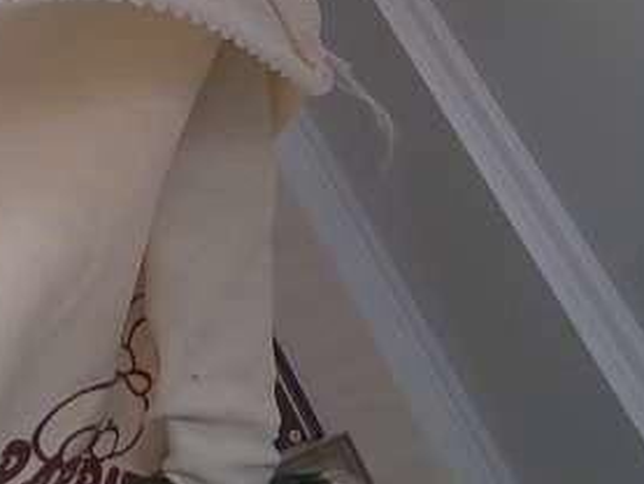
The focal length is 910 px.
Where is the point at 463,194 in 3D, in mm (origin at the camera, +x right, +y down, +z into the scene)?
(472, -160, 3239)

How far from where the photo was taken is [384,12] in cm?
325.6

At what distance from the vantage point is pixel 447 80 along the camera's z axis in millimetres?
3180

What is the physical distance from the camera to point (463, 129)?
10.264 feet

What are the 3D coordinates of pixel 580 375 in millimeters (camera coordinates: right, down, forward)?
(807, 428, 3034)

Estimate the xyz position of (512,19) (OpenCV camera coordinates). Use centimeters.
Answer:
(56.1, -66.7, 289.6)

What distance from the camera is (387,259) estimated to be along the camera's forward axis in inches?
156.74

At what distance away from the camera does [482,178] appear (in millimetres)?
3114

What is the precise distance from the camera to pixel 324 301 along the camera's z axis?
388.8cm

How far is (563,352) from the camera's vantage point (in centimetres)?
306.2

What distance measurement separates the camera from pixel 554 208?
3.04 meters

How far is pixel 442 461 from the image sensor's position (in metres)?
3.73

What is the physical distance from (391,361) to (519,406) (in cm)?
59.0
